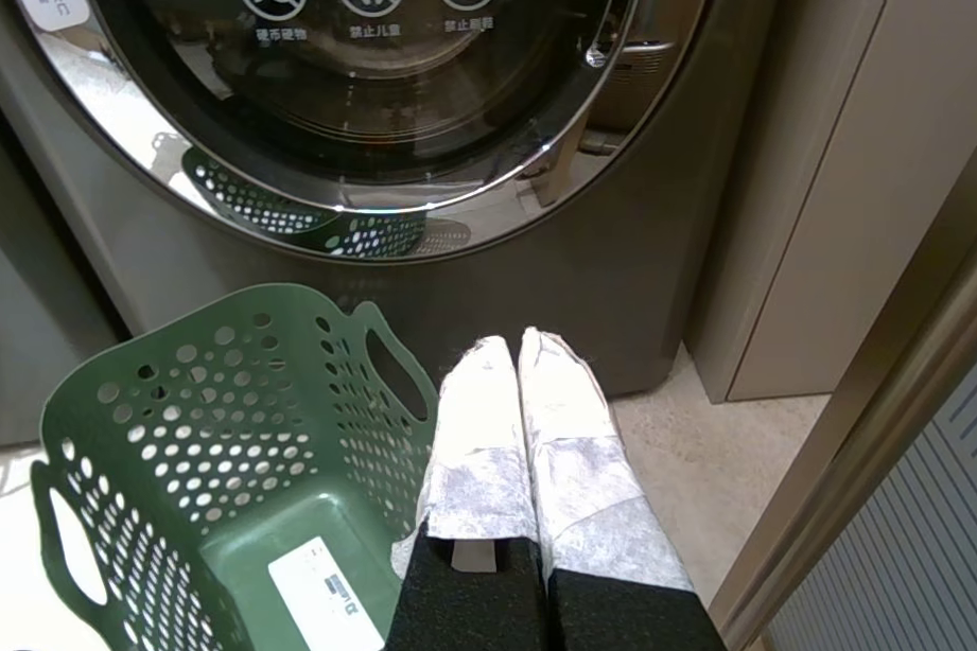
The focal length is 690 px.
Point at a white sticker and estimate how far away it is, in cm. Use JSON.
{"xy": [329, 609], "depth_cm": 74.2}
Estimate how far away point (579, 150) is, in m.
0.595
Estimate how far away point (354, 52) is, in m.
0.531
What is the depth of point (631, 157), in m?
0.613
